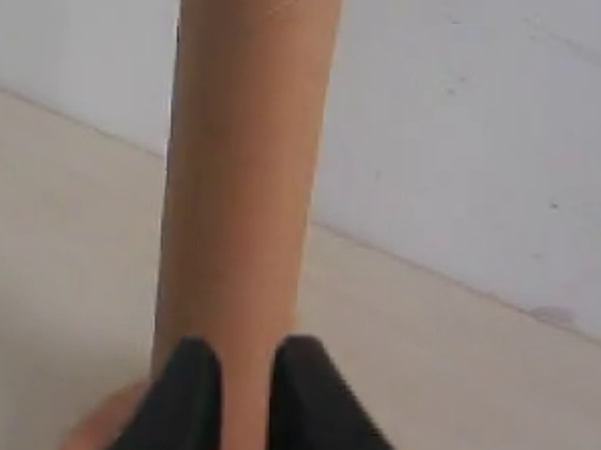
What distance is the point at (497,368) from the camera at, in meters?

About 0.500 m from the camera.

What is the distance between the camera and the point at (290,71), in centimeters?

The camera is 28.0 cm from the point at (290,71).

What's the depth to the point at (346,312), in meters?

It's about 0.526 m away.

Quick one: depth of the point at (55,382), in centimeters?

Roughly 45.7 cm.

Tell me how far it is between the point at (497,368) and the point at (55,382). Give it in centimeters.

The distance is about 21.3 cm.

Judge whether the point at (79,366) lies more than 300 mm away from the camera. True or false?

True.

